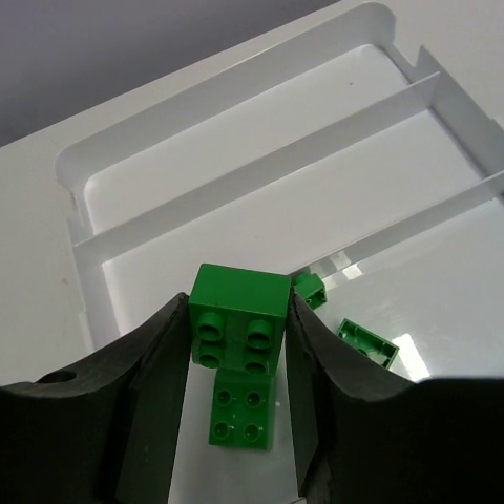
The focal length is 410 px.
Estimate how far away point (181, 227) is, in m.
0.291
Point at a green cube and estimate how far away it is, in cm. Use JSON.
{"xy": [380, 351], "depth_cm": 21.6}
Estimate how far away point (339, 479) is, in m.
0.064
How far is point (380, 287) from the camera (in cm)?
24.7
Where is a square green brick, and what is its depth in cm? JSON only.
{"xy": [238, 307], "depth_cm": 13.1}
